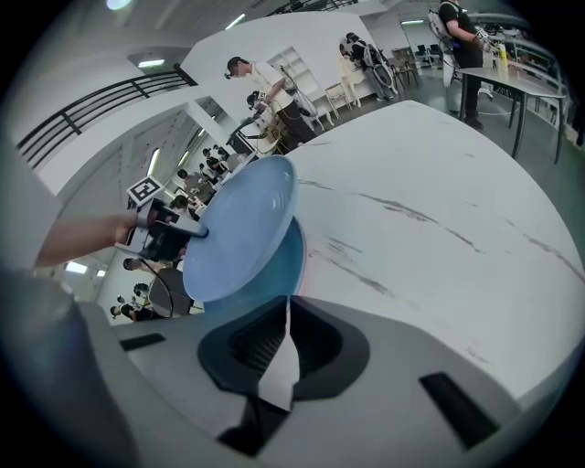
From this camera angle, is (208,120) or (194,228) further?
(208,120)

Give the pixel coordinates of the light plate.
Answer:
(242, 228)

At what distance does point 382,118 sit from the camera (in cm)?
30.7

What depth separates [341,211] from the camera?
23.1 cm

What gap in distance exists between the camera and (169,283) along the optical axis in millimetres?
959

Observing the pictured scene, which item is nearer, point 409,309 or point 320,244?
point 409,309

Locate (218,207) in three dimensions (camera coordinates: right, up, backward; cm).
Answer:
(-16.0, 5.4, -28.0)

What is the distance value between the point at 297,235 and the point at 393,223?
0.141 m

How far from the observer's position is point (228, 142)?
240.9cm

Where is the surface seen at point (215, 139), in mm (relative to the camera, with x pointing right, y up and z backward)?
(-1826, 2198, -2691)

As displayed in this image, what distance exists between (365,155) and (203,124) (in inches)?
152.73

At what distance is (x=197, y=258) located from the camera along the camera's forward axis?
0.229 metres

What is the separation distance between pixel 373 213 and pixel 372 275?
0.096m

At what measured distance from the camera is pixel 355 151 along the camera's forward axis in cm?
29.5

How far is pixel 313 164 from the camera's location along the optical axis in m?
0.369

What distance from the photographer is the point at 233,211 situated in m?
0.265

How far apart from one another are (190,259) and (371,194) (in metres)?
0.347
